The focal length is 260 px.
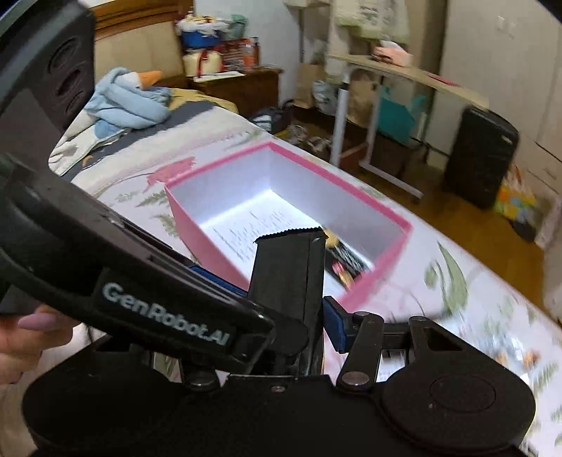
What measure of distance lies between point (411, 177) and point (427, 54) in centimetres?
83.0

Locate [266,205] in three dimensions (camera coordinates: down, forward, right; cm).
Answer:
(-7.1, 48.6, -1.9)

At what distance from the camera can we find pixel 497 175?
1004 mm

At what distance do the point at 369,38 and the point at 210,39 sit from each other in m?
0.82

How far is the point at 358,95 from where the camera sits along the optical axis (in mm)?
1282

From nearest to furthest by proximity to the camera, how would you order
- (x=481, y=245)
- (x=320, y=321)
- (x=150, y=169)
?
(x=320, y=321) → (x=150, y=169) → (x=481, y=245)

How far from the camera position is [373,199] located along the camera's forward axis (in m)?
0.33

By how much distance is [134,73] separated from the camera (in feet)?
2.44

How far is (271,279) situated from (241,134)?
700 millimetres

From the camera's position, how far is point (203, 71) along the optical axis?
1.05 meters

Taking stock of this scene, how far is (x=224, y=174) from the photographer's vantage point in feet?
1.38

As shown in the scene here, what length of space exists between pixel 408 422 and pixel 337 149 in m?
1.12

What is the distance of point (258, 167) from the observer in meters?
0.46

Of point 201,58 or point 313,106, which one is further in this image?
point 313,106

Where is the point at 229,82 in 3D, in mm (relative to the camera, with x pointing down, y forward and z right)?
(-749, 1043, -222)

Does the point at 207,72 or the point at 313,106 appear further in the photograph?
the point at 313,106

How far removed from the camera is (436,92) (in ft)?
3.73
